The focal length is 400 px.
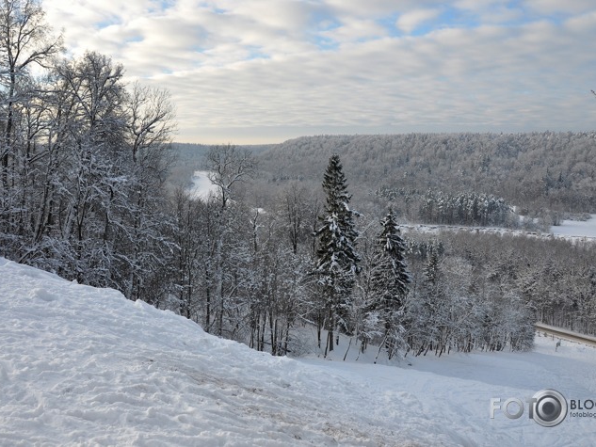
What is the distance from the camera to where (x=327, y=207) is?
26.6 m

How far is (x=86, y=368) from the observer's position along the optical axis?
5762 millimetres

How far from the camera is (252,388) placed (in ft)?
23.6

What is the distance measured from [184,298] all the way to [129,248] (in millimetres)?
5341

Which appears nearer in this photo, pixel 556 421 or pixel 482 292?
pixel 556 421

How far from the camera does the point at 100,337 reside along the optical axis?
713cm

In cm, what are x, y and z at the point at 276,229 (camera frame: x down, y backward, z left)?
(44, -3183, 172)

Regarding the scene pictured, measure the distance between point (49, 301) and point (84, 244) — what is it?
8.34m

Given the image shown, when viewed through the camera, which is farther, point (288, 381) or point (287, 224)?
point (287, 224)

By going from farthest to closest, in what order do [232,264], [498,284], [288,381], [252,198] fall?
[498,284]
[252,198]
[232,264]
[288,381]

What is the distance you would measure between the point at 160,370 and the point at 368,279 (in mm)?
21800

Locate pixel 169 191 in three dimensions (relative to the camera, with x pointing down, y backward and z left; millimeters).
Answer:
(-2597, -32545, 10389)

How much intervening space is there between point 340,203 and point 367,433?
64.8 feet

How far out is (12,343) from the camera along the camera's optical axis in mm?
5975

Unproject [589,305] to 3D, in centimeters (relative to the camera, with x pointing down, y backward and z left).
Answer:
(1404, -7051, -4999)

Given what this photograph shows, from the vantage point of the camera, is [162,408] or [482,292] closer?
[162,408]

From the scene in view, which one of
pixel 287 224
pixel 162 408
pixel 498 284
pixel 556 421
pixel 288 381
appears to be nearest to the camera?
pixel 162 408

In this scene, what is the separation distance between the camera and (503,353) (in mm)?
42389

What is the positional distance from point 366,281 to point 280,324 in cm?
665

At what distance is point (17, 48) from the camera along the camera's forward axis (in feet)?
47.1

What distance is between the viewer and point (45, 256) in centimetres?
1516

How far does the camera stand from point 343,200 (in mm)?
25982

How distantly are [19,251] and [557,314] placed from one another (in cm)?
8671
